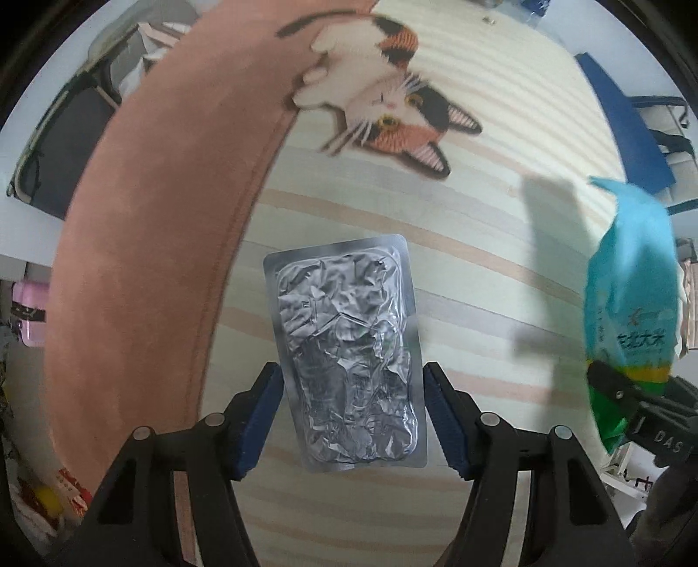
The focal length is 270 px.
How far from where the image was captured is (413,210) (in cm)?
18.5

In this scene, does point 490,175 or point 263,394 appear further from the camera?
point 490,175

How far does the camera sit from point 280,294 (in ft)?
0.362

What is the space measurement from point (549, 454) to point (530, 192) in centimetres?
21.9

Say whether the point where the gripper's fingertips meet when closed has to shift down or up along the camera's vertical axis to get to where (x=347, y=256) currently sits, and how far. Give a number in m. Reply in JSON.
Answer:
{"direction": "up", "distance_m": 0.051}

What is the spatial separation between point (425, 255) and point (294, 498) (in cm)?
20.9

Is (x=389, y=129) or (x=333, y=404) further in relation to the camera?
(x=389, y=129)

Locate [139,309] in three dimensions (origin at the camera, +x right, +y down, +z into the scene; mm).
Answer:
(-177, 11, 173)

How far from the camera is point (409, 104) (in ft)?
0.640

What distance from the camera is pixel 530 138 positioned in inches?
7.76

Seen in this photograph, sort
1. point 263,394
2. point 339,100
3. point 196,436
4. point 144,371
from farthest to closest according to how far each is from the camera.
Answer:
1. point 339,100
2. point 144,371
3. point 263,394
4. point 196,436

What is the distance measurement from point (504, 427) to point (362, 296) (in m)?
0.074

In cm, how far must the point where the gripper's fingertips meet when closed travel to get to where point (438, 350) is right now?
7.5

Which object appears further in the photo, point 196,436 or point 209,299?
point 209,299

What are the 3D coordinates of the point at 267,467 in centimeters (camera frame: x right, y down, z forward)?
(-6.2, 12.8, 16.3)

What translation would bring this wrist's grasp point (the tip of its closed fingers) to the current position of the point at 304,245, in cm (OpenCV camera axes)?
(-3.1, -6.9, 4.9)

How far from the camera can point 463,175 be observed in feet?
0.619

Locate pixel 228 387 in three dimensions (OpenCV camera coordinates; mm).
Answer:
(-87, 65, 170)

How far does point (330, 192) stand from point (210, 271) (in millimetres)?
105

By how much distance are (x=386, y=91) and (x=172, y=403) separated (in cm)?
32.9

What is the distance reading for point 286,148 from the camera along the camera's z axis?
0.615ft

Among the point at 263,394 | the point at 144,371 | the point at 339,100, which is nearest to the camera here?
the point at 263,394

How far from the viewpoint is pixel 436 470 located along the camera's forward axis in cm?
16.4

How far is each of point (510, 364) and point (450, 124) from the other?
0.210 metres

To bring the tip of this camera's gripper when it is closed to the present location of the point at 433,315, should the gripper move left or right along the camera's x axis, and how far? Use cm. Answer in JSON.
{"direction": "right", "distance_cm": 5.6}

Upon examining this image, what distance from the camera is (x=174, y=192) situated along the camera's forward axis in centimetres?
18.4

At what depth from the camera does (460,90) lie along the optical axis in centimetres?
20.0
